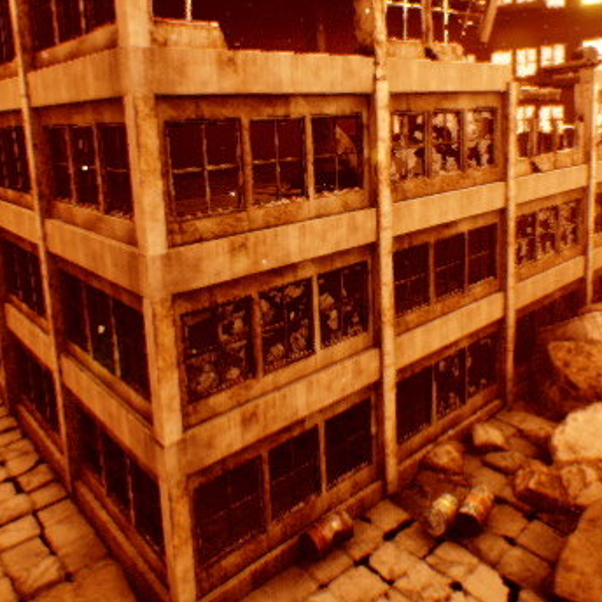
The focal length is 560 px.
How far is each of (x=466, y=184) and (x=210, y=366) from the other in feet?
24.0

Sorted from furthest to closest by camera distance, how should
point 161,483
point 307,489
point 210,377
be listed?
point 307,489 → point 210,377 → point 161,483

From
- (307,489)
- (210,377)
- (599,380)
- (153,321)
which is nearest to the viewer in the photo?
(153,321)

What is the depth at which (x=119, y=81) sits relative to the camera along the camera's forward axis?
305 inches

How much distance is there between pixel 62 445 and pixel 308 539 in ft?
22.6

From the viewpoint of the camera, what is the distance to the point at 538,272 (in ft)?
54.1

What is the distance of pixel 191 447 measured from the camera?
9637 millimetres

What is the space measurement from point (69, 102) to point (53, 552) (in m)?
8.88

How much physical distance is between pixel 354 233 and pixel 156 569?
7015 mm

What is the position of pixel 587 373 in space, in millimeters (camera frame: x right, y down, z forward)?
(7614, 1785, 15225)

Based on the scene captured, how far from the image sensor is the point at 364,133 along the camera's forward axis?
10.7 m

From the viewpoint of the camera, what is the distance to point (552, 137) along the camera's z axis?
51.9 ft

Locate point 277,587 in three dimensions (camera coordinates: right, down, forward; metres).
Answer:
(-0.40, 4.96, 11.21)

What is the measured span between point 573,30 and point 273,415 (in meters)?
24.8

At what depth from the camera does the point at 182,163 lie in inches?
958

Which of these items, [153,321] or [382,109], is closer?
[153,321]

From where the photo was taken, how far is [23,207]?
13542 millimetres

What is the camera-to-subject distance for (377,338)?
12195 mm

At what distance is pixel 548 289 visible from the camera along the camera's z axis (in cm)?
1685

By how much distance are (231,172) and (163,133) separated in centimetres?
1249

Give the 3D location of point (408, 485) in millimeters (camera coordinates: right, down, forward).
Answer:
(2511, 4076, 13846)

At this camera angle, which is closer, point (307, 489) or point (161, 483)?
point (161, 483)

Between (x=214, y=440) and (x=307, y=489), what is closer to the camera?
(x=214, y=440)
